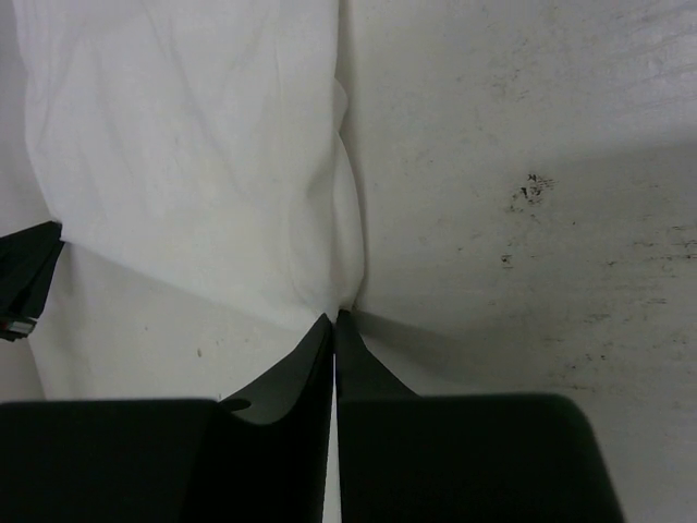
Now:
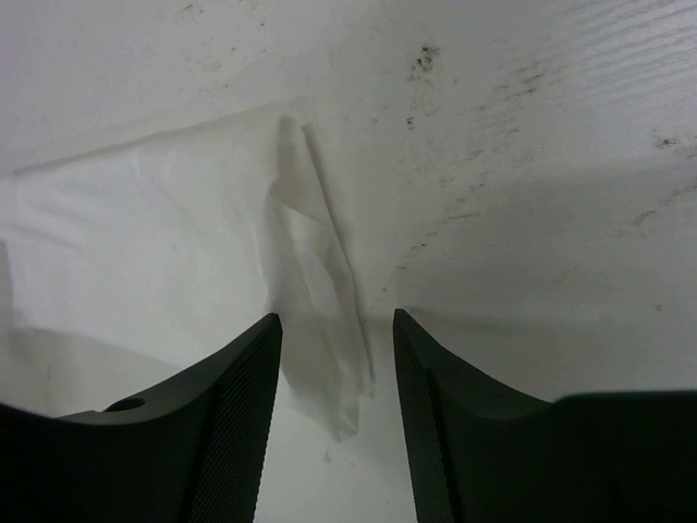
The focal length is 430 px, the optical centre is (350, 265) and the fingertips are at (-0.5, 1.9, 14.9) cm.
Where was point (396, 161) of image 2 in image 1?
[485, 301]
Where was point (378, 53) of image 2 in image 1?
[468, 171]
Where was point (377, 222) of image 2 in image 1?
[454, 364]
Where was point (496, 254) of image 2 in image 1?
[617, 443]
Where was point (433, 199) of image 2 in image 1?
[532, 357]
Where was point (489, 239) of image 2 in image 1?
[609, 423]
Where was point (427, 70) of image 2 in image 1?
[534, 203]
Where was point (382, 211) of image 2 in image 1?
[462, 354]
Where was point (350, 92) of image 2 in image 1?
[427, 209]
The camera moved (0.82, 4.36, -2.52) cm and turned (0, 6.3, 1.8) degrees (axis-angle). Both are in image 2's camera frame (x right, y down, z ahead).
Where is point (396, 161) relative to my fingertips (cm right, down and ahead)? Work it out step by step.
Same point in image 1: (485, 301)
Lens distortion: small
Without the rotation = (485, 301) rotated by (0, -6.3, -1.8) degrees = (436, 297)
Shift in y = 297 - 161 = 136 px
Pixels from centre = 297 - 265 = 32 px
Depth = (focal length · move down - pixels from centre · move ahead) / shift = (430 · 4.36 - 32 · (-2.52)) / 136 = (1874.8 - (-80.64)) / 136 = 1955.44 / 136 = 14.4 cm
Right of the camera = (x - centre x) · depth / focal length = (396 - 350) · 14.4 / 430 = 1.5 cm
Down from the camera = (y - centre y) · depth / focal length = (161 - 265) · 14.4 / 430 = -3.5 cm
From the fingertips = (right, down, depth) - fingertips = (1.5, -3.5, 14.4) - (-0.5, 1.9, 14.9) = (2.0, -5.4, -0.5) cm
Between the fingers? no
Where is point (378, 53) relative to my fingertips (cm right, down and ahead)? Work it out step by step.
Same point in image 1: (468, 171)
Lens distortion: small
Without the rotation = (468, 171) rotated by (0, -6.3, -1.8) degrees = (416, 170)
Shift in y = 170 - 53 = 117 px
Pixels from centre = 170 - 265 = -95 px
Depth = (focal length · move down - pixels from centre · move ahead) / shift = (430 · 4.36 - (-95) · (-2.52)) / 117 = (1874.8 - 239.4) / 117 = 1635.4 / 117 = 14.0 cm
Right of the camera = (x - centre x) · depth / focal length = (378 - 350) · 14.0 / 430 = 0.9 cm
Down from the camera = (y - centre y) · depth / focal length = (53 - 265) · 14.0 / 430 = -6.9 cm
From the fingertips = (right, down, depth) - fingertips = (0.9, -6.9, 14.0) - (-0.5, 1.9, 14.9) = (1.4, -8.8, -0.9) cm
Between the fingers? no
